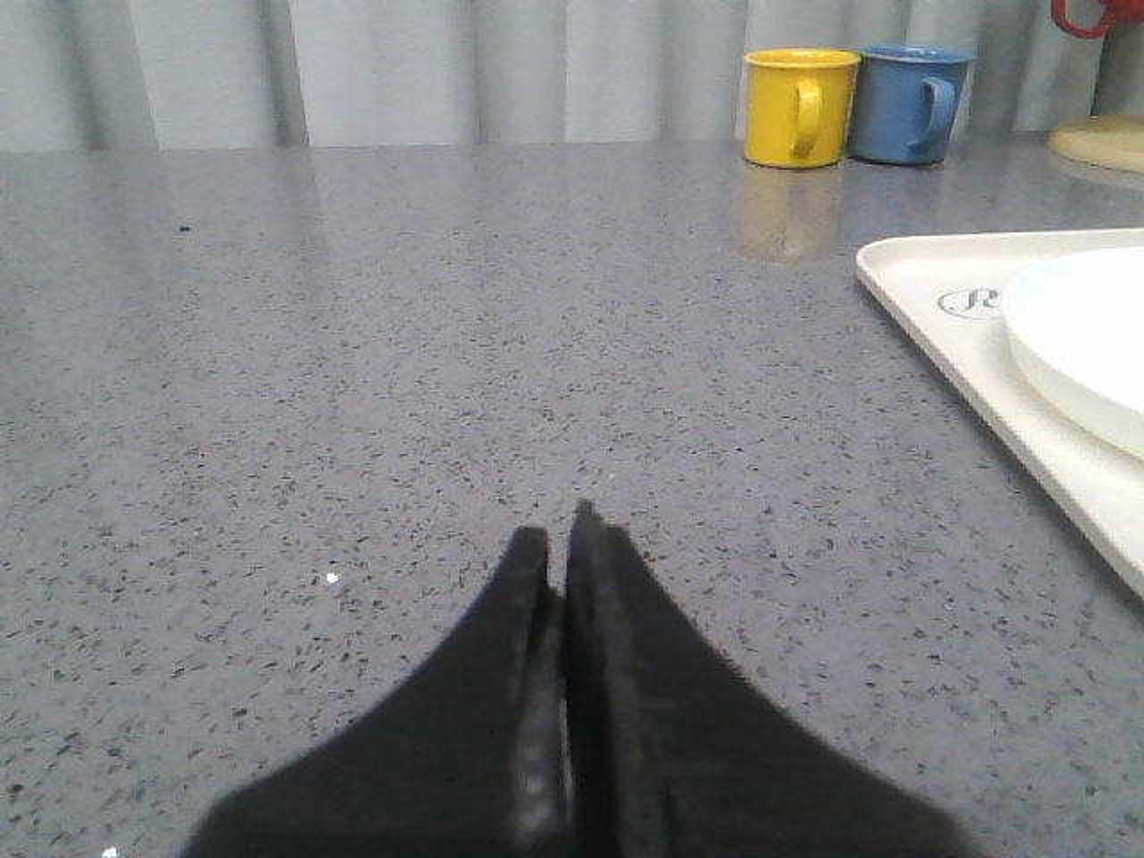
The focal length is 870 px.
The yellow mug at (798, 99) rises 0.064 m from the countertop.
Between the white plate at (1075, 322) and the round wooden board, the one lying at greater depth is the round wooden board.
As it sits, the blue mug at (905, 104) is 0.065 m tall.
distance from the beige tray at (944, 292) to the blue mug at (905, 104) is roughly 0.243 m
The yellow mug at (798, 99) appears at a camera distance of 0.559 m.
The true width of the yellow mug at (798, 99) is 0.066 m.
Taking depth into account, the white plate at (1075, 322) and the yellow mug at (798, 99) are 0.278 m apart.
